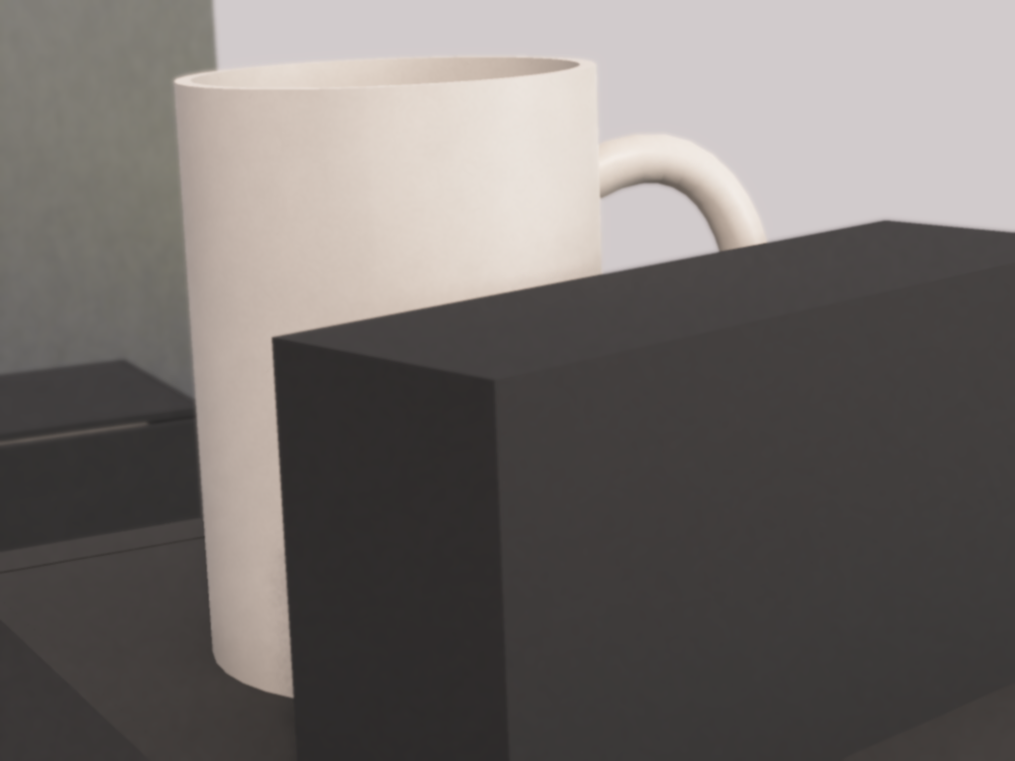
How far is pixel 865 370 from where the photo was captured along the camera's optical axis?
0.36 metres

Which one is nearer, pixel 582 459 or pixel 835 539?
pixel 582 459

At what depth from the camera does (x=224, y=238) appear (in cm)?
40.1

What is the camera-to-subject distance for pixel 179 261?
513.9cm

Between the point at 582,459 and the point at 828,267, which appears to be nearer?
the point at 582,459

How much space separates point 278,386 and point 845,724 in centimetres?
11.4

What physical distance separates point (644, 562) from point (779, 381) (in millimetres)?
39

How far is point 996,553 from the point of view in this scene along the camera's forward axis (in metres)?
0.40

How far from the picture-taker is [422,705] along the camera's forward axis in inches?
13.07

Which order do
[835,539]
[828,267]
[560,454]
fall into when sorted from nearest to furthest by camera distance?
[560,454] → [835,539] → [828,267]

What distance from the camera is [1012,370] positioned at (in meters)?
0.39

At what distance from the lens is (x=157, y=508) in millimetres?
2111

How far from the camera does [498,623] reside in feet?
1.03

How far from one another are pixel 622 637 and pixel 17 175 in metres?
4.27

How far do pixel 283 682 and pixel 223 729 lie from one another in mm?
19

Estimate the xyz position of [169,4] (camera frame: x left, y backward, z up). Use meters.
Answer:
(0.782, -5.050, 0.871)

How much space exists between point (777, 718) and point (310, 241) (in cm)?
11.8

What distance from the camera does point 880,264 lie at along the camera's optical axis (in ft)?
1.29

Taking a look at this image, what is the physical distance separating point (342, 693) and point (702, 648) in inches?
2.27

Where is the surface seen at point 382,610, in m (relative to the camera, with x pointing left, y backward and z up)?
(0.019, -0.335, -0.035)

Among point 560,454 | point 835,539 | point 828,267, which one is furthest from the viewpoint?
point 828,267

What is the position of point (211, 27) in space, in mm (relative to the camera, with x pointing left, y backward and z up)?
(713, -5254, 851)
